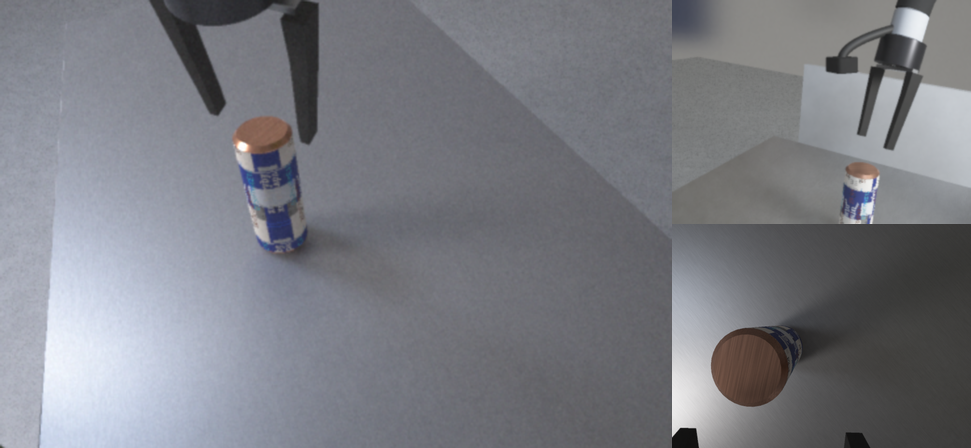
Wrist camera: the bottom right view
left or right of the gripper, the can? Left.
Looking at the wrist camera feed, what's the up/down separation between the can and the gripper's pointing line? 2.4 centimeters up.
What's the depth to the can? Approx. 14.3 centimeters.
